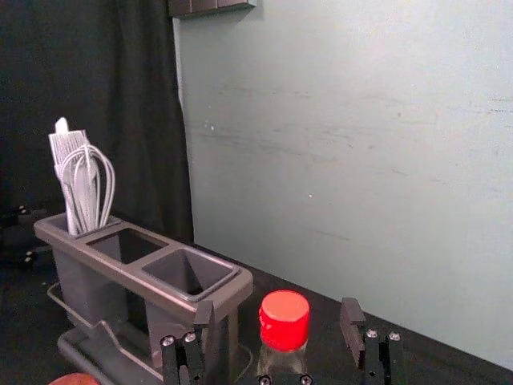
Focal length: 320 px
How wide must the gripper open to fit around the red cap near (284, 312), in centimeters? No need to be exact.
3 cm
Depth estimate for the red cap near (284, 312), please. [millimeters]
186 mm
